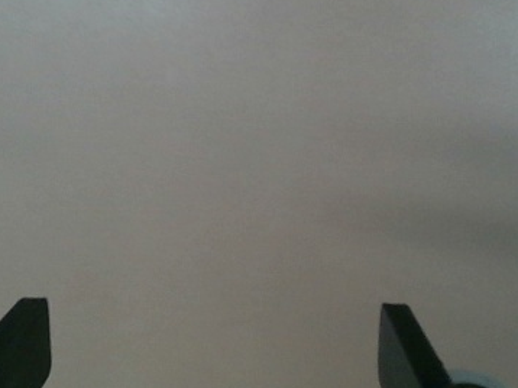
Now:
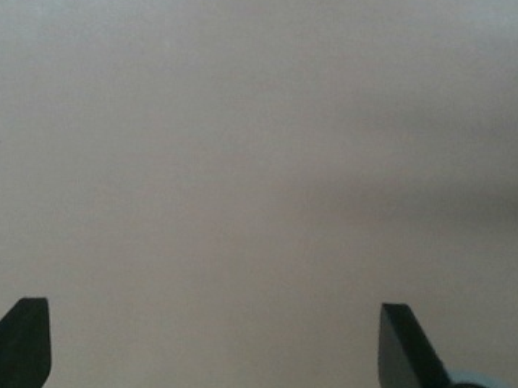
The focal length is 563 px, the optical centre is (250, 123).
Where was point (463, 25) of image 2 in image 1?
[496, 82]
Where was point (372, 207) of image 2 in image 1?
[375, 270]
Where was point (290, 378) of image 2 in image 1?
out of view
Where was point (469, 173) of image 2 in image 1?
[488, 244]
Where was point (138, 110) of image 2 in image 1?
[133, 140]
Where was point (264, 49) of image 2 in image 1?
[272, 89]
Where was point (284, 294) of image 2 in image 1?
[271, 352]
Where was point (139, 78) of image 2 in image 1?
[138, 107]
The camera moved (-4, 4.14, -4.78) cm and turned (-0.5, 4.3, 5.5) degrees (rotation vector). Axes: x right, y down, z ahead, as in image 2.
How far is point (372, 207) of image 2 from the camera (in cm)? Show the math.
Same point in image 1: (375, 270)
Lens distortion: small
Without the rotation = (375, 270) rotated by (0.5, -4.3, -5.5) degrees = (344, 252)
Disparity in y = 252 − 207 = 45 px
Pixels from centre = 252 − 123 = 129 px
Depth = (focal length × move down − pixels from centre × move ahead) / disparity = (563 × 4.14 − 129 × (-4.78)) / 45 = (2330.82 − (-616.62)) / 45 = 2947.44 / 45 = 65.5 cm
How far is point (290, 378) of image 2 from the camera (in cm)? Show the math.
Same point in image 1: out of view, so can't triangulate
Depth ≈ 68.6 cm
